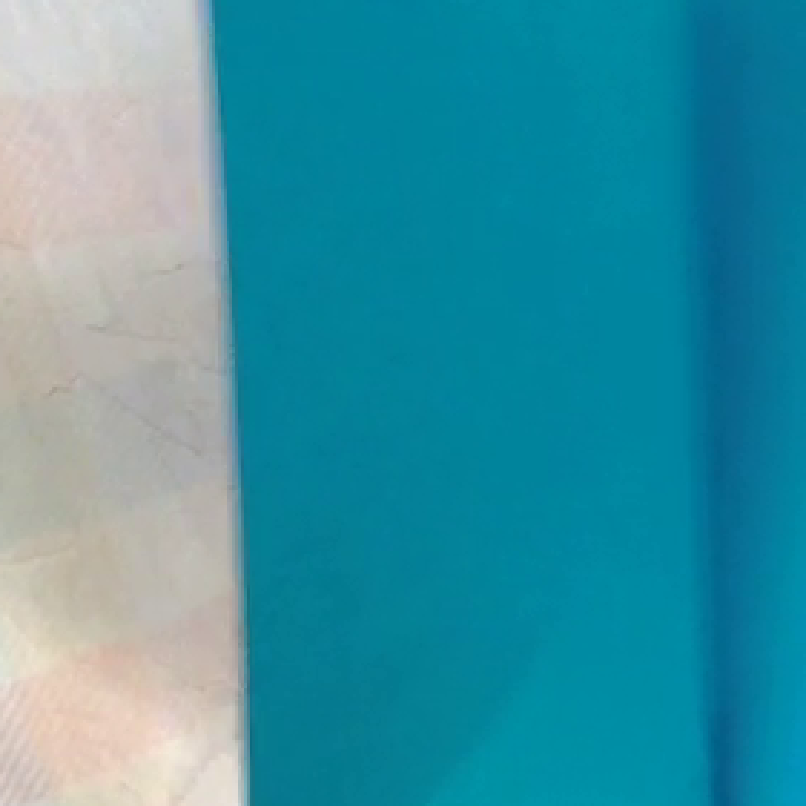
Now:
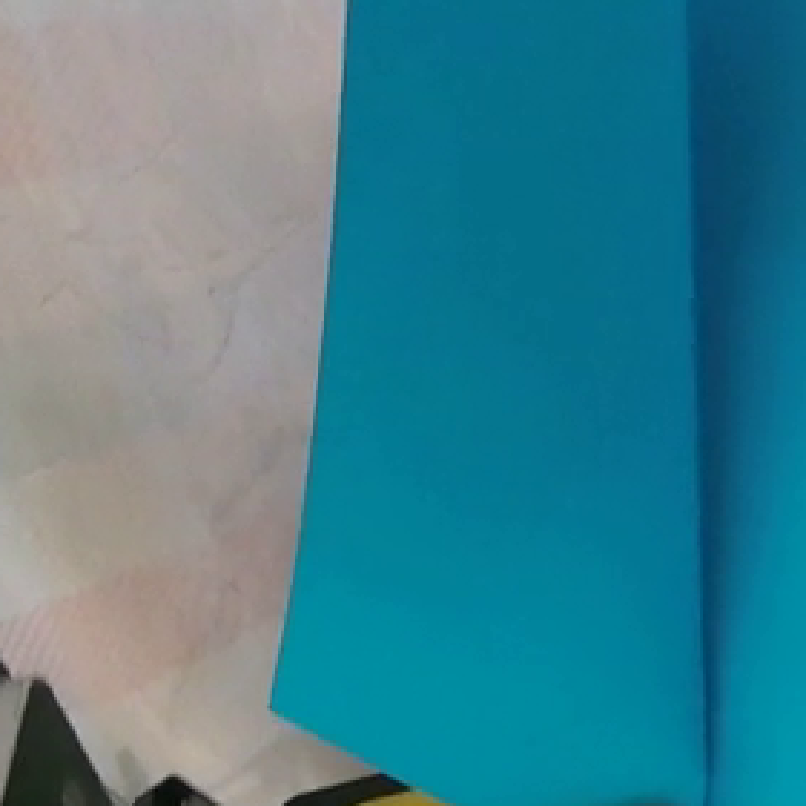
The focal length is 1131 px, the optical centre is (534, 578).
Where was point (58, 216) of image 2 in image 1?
[75, 296]
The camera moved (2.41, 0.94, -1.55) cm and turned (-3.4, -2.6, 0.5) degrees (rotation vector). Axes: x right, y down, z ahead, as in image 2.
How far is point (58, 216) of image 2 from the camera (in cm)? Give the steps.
Same point in image 1: (75, 296)
Lens distortion: small
Without the rotation = (75, 296) rotated by (3.4, 2.6, -0.5) degrees = (124, 233)
Parallax in x = 124 - 58 = 66 px
Pixels from centre = 124 - 534 = -410 px
Depth = (focal length × move right - pixels from centre × move ahead) / parallax = (1131 × 2.41 - (-410) × (-1.55)) / 66 = (2725.71 - 635.5) / 66 = 2090.21 / 66 = 31.7 cm
